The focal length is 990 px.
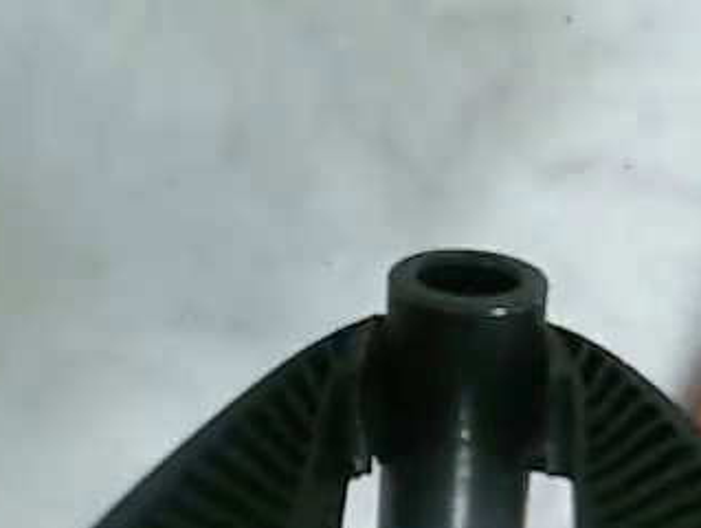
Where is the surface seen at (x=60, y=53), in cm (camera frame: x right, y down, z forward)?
(-4.0, -3.0, 14.5)

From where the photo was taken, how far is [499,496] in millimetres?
124

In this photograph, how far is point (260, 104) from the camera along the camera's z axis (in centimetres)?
14.6

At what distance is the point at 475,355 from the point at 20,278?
0.245ft

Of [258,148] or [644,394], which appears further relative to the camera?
[258,148]

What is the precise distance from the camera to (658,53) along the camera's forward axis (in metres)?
0.14

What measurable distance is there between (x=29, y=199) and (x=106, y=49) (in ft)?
0.08

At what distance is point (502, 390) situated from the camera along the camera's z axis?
118 millimetres

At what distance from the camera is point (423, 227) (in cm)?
15.0

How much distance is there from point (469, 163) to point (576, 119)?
0.69 inches

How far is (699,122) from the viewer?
5.64 inches

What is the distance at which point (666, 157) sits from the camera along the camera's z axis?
145 millimetres

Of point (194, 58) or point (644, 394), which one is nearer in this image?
point (644, 394)

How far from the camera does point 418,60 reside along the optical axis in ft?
0.47

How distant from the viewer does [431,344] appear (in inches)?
4.59

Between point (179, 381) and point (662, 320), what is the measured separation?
0.08 metres

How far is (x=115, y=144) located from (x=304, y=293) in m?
0.04

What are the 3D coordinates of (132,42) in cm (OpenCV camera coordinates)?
(-3.0, -3.1, 14.4)

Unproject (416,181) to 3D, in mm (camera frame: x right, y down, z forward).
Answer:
(10, -12, 148)

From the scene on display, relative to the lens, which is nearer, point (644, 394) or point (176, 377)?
point (644, 394)

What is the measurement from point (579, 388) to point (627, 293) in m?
0.04
